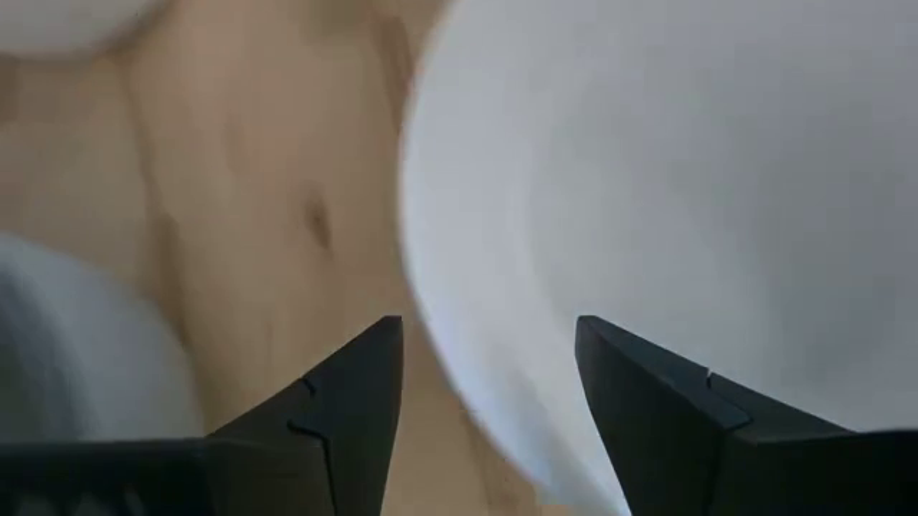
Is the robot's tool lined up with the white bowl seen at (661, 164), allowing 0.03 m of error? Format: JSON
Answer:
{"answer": false}
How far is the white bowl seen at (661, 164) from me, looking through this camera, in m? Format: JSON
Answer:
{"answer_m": 0.145}
